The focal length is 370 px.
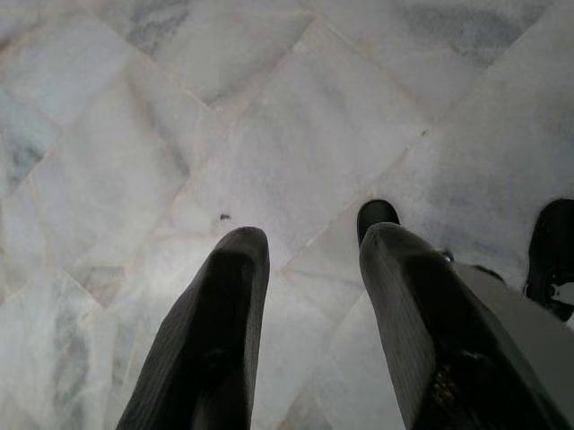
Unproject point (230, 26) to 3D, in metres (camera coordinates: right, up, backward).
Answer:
(-0.111, 0.352, -0.681)

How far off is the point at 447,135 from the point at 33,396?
1.013 metres

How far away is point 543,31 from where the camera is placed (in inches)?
23.16

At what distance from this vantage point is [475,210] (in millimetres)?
616

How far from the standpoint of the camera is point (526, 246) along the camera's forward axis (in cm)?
60.4

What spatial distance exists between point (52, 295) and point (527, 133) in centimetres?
97.5

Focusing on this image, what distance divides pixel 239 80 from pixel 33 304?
661mm

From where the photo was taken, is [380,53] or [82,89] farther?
[82,89]

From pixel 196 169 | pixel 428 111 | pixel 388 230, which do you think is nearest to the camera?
pixel 388 230

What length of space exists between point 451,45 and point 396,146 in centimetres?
19.1

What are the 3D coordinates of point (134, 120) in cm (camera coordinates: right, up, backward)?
(-31.3, 18.9, -73.0)

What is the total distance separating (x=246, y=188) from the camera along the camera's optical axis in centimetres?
68.7

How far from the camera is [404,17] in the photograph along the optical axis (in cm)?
62.5

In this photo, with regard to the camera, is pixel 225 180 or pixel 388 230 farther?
pixel 225 180

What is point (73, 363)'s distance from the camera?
2.577 ft

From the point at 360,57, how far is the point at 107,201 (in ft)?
1.871

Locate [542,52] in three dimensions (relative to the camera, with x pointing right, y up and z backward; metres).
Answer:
(0.409, 0.264, -0.590)

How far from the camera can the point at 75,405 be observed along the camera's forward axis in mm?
788

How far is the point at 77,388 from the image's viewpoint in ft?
2.578

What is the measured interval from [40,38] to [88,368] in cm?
71.1

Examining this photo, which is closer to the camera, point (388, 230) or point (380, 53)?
point (388, 230)

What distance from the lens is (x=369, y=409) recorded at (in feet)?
2.172

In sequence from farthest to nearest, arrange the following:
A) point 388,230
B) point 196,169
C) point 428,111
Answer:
point 196,169 → point 428,111 → point 388,230
